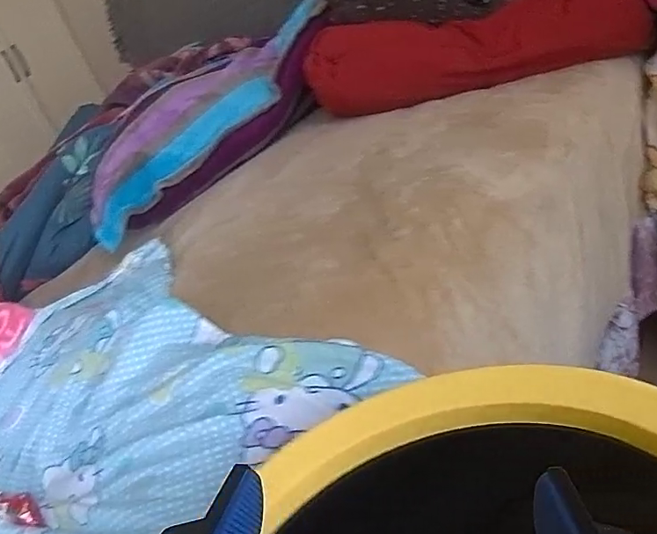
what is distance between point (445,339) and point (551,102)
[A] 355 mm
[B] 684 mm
[A]
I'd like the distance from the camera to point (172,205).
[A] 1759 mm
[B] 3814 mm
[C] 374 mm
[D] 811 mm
[D]
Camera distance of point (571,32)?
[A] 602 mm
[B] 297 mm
[A]
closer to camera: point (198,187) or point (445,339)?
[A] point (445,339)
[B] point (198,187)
[A]
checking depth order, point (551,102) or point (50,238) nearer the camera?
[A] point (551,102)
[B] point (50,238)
[A]
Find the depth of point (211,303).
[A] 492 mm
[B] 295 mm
[A]
